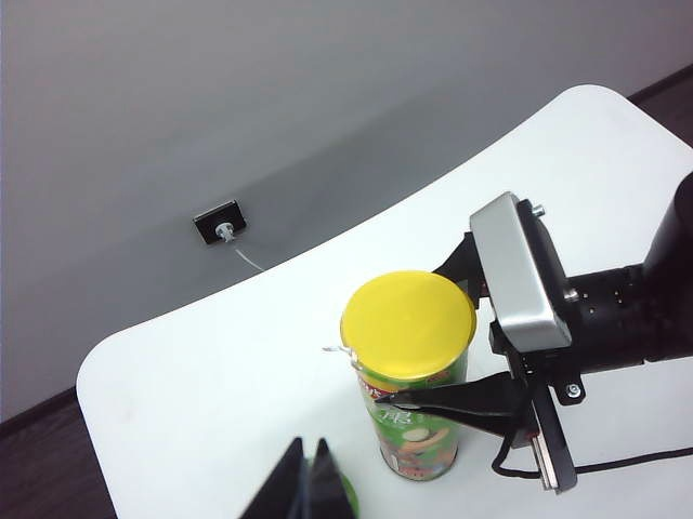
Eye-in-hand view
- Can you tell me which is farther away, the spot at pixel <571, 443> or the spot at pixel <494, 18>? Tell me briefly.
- The spot at pixel <494, 18> is the more distant one.
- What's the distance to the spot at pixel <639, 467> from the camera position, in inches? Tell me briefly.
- Roughly 16.5 inches.
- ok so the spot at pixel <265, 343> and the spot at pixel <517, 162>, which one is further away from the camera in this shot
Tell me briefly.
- The spot at pixel <517, 162>, I'd say.
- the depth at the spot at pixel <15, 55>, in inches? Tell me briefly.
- 22.8 inches, roughly.
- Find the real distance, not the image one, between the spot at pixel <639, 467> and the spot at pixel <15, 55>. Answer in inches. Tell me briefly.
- Roughly 30.8 inches.
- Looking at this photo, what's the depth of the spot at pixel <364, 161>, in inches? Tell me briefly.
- The camera is 41.8 inches from the spot at pixel <364, 161>.
